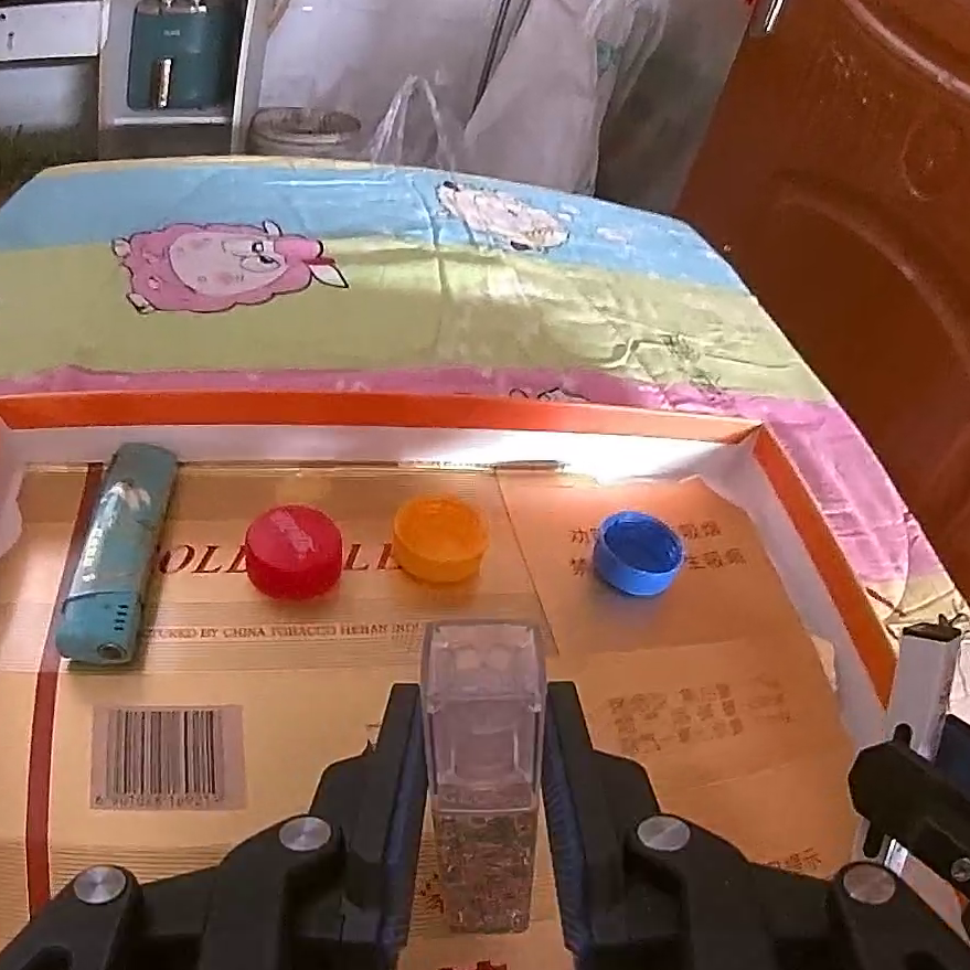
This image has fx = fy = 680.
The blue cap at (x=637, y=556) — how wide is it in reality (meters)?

0.031 meters

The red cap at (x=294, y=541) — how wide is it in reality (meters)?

0.029 meters

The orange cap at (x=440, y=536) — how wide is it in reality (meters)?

0.030 meters

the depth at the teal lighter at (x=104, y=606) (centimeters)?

16.4 centimeters

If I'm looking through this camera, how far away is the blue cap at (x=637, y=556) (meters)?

0.226 meters

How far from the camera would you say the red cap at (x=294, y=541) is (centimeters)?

19.7 centimeters

